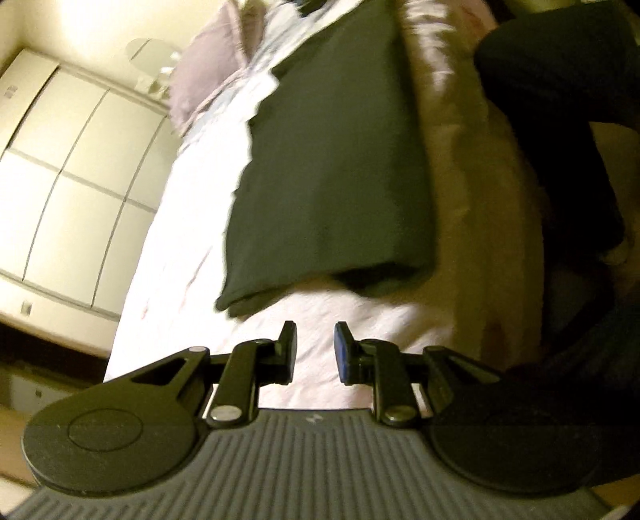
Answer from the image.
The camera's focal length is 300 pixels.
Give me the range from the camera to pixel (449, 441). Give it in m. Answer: approximately 0.048 m
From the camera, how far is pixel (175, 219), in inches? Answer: approximately 34.6 in
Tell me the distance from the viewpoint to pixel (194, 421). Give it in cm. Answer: approximately 5.7 cm
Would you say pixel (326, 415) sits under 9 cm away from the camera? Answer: yep
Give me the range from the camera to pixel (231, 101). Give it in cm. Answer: approximately 90.8 cm
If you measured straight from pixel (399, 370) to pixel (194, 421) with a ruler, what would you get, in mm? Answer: approximately 57 mm
